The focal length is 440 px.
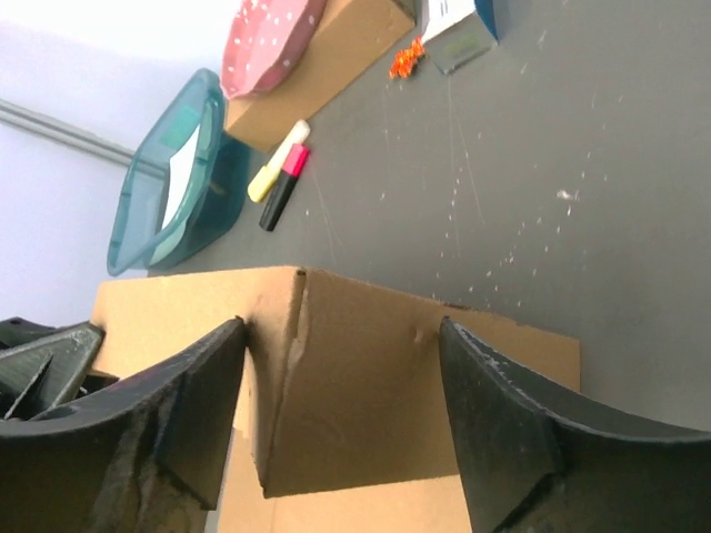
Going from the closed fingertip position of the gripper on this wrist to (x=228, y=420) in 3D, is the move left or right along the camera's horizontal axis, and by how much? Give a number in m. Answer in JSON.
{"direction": "left", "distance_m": 0.031}

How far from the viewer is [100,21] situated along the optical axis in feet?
2.023

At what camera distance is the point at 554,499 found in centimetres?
6.7

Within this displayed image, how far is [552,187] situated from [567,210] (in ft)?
0.063

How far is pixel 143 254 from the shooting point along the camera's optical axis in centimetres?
60.3

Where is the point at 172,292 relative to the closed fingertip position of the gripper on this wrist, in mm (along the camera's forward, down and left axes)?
(51, -10, 81)

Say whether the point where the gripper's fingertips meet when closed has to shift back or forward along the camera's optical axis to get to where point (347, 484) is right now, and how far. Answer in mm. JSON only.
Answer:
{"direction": "back", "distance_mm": 22}

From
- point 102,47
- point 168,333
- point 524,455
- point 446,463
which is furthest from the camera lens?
point 102,47

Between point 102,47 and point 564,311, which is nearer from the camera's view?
point 564,311

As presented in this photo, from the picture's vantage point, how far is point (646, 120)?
23.3cm

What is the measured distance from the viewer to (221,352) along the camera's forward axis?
0.378 feet

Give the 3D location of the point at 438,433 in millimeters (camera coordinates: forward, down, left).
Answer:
(150, 57, -29)

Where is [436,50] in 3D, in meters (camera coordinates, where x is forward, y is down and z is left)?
(0.332, -0.169, -0.062)

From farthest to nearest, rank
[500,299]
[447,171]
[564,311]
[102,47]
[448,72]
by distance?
1. [102,47]
2. [448,72]
3. [447,171]
4. [500,299]
5. [564,311]

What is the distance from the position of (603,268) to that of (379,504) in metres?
0.212

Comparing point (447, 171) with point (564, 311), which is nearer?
point (564, 311)

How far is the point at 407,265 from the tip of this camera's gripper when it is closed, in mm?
196

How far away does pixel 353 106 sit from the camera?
449 millimetres

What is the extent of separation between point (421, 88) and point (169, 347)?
0.301m

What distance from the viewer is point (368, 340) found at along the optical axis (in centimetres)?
13.2

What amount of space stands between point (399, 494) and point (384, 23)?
396 millimetres

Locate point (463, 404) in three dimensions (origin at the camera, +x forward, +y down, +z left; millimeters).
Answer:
(117, 36, -29)

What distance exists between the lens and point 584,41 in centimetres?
27.1

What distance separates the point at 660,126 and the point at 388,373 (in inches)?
8.13

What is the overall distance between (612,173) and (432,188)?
0.424ft

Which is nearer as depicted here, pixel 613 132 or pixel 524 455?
pixel 524 455

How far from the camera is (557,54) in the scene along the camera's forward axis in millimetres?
284
